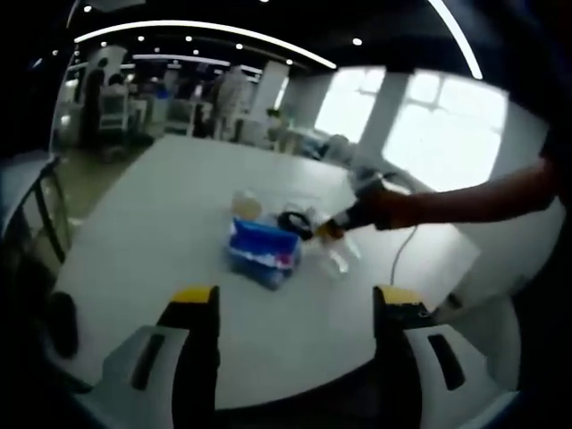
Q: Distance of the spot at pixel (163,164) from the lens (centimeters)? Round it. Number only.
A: 55
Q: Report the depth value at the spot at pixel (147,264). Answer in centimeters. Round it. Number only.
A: 24
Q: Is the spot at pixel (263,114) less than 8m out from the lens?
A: Yes
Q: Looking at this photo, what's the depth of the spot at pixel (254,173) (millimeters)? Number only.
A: 737
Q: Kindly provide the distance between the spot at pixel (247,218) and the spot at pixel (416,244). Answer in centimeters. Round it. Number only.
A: 69
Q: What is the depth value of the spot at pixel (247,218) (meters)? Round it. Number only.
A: 0.42
